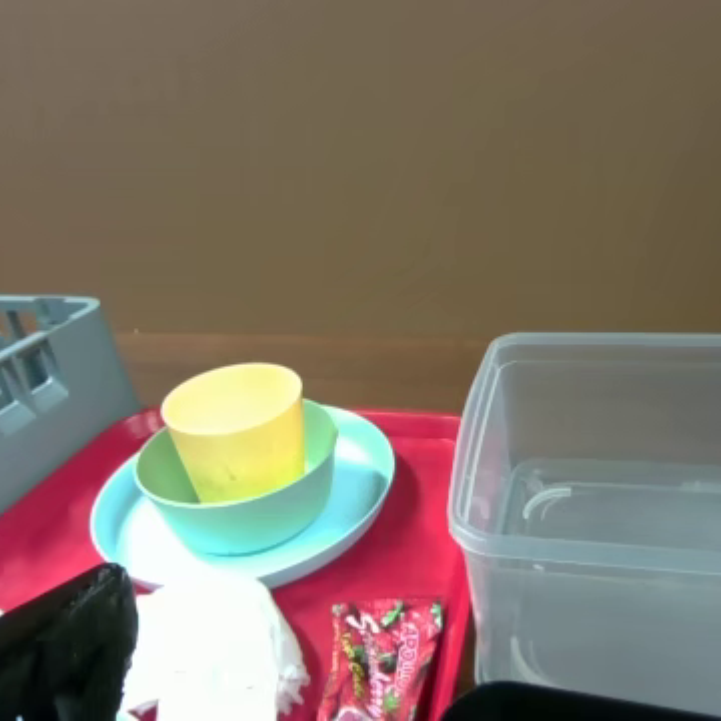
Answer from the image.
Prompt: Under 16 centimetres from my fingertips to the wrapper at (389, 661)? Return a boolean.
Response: False

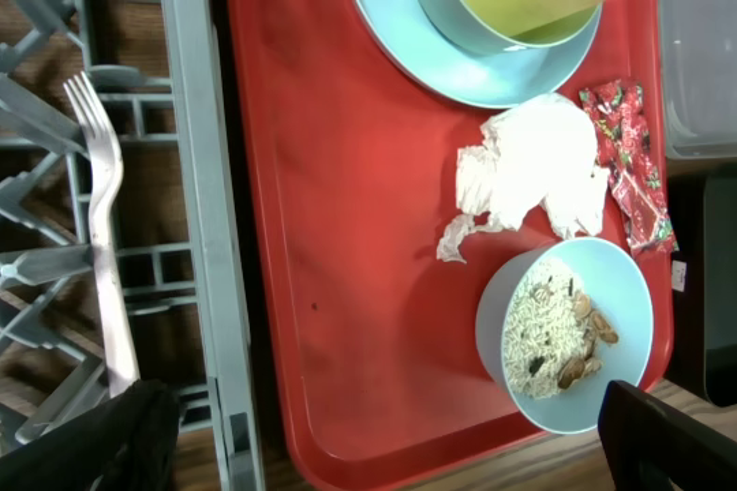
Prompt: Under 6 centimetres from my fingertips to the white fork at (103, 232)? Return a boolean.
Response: False

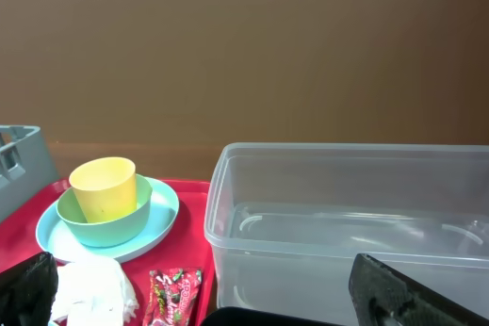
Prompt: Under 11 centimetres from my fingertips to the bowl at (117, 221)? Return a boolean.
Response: False

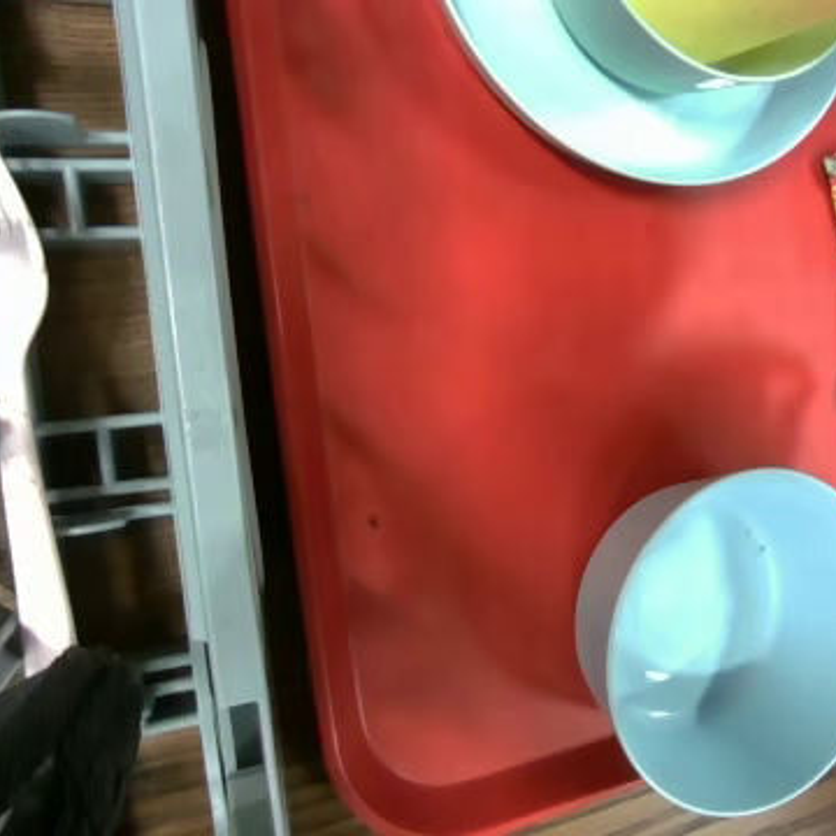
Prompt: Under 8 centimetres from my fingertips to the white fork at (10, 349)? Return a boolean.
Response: False

